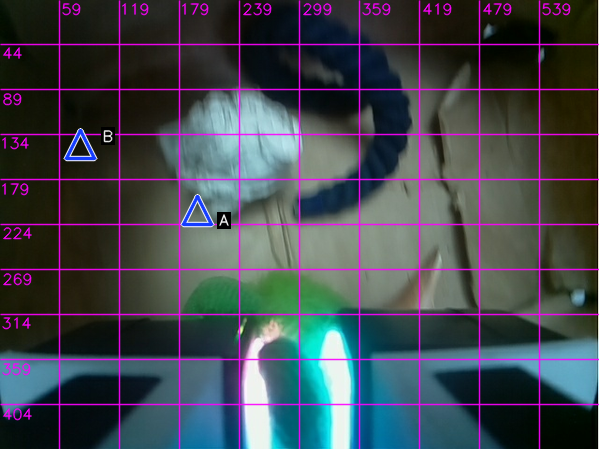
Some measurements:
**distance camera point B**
6.0in

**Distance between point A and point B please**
2.8in

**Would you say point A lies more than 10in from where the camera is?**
no

